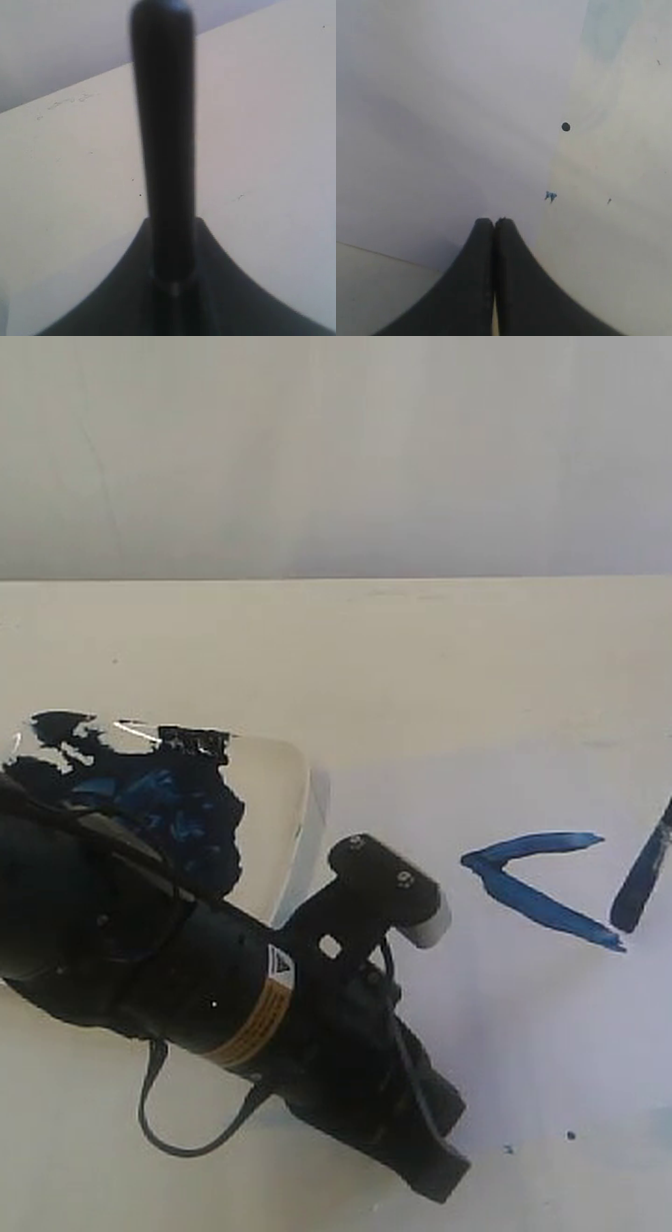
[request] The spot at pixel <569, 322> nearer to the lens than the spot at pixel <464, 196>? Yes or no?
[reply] yes
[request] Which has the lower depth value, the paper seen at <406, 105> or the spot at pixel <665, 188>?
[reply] paper seen at <406, 105>
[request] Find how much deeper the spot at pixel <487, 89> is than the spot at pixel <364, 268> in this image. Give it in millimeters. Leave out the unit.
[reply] 30
